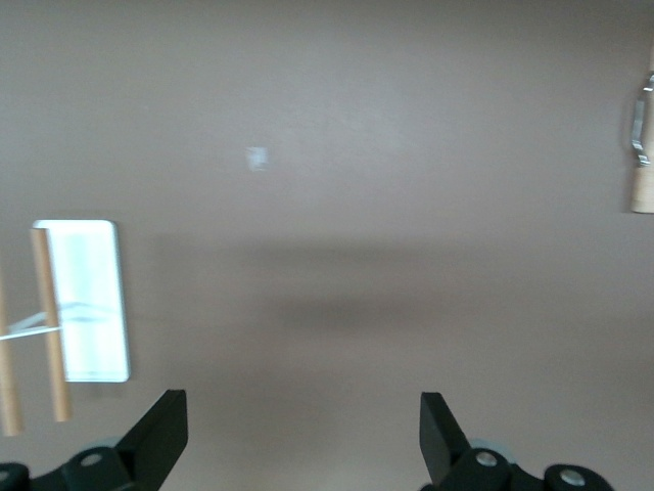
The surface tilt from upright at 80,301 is 89°.
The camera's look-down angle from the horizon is 81°.
